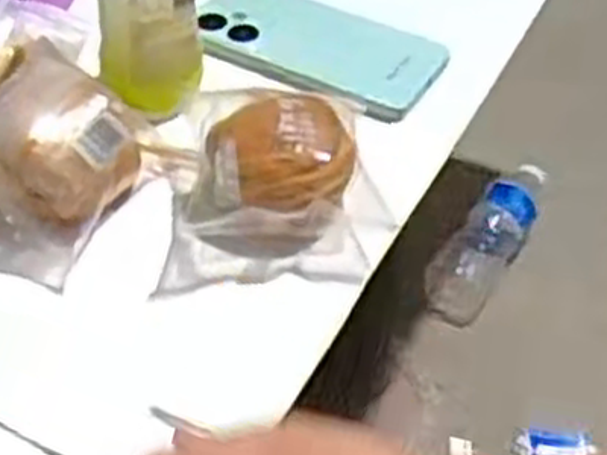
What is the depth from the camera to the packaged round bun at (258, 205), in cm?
57.3
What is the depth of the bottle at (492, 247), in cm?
115.6
